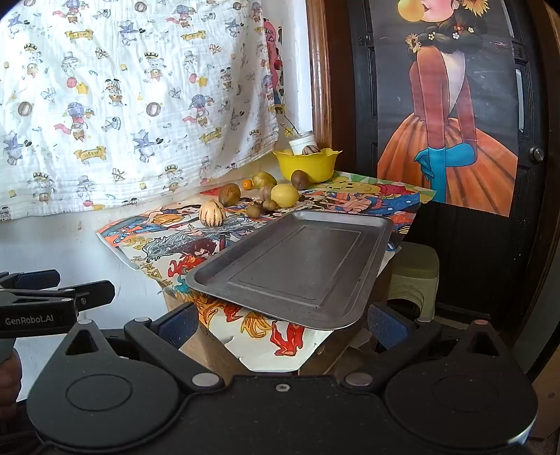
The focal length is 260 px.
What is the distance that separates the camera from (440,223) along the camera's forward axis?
3.052 ft

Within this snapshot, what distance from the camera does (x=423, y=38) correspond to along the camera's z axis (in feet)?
2.189

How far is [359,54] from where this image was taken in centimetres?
84.9

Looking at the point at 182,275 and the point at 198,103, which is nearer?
the point at 182,275

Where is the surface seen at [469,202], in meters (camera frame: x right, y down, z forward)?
(0.726, -0.153, 0.822)

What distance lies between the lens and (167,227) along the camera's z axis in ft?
1.593

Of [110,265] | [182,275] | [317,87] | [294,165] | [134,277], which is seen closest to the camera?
[182,275]

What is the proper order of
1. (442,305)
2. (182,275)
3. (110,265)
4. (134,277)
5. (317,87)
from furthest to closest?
(442,305) > (317,87) > (134,277) > (110,265) > (182,275)

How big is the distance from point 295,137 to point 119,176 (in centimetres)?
52.4

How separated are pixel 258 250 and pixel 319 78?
0.734 m

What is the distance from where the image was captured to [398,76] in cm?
80.5

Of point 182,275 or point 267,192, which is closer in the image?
point 182,275

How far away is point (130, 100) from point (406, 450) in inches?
24.79

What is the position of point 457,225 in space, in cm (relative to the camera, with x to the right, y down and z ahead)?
(70.3, -6.5, 88.6)

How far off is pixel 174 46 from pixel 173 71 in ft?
0.252

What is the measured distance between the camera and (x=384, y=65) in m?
0.813

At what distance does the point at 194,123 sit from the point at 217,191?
21.4 cm

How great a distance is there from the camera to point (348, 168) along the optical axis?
1.014 m

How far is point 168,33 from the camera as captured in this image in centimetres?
43.4

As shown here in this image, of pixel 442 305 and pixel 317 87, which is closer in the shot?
pixel 317 87

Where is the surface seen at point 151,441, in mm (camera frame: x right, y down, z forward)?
(-25, 38, 34)

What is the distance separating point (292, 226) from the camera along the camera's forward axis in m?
0.462

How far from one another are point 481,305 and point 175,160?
1.293 metres
